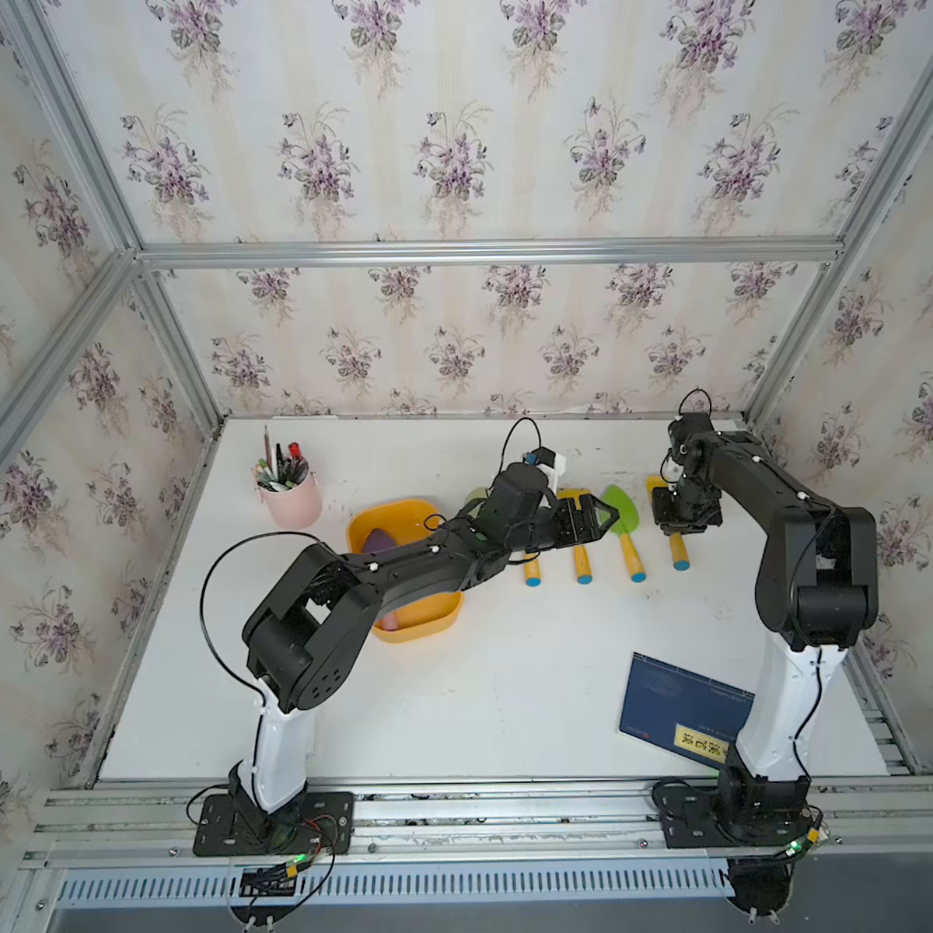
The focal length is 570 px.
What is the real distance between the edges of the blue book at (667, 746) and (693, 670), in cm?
12.3
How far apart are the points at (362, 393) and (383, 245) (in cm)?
34.2
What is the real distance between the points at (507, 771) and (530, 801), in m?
0.047
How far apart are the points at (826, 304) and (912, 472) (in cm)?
34.3
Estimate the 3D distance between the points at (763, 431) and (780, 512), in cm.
78.6
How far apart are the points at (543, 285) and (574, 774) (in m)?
0.812
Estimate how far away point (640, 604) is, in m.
0.960
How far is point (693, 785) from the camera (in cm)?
74.9
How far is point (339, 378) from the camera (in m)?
1.192
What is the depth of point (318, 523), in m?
1.062
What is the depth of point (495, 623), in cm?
93.0
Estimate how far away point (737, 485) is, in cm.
68.4
